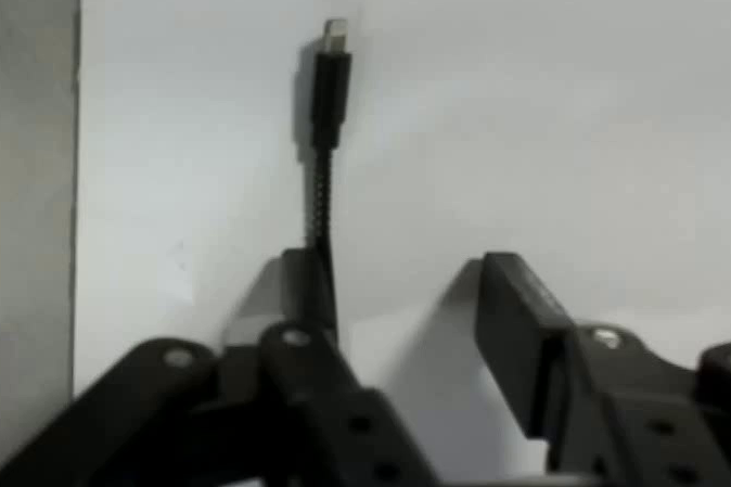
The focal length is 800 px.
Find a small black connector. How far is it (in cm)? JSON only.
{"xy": [331, 62], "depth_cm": 16.1}
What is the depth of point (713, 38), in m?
0.165
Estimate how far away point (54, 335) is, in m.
0.184
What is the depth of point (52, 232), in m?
0.179
